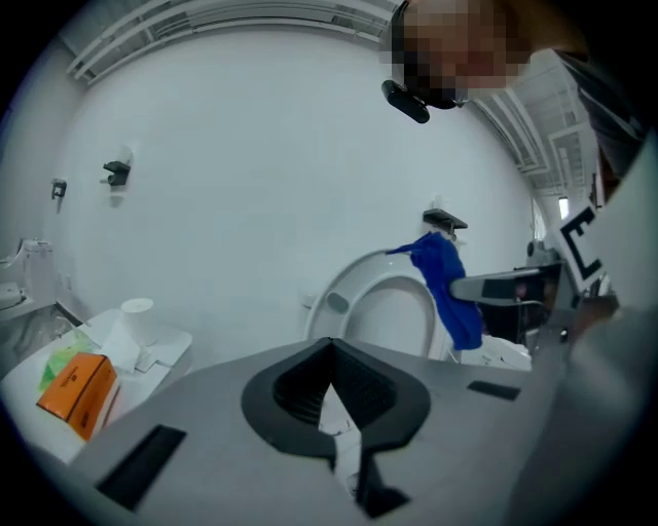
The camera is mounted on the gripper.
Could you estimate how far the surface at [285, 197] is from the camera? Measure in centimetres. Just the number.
58.2
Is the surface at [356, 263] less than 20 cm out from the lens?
Nope
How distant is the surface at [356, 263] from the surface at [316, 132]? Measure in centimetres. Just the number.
68.4
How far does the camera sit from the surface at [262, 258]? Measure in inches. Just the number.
22.8
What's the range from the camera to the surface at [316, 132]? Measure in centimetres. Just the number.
58.2
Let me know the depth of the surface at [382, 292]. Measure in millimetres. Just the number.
280
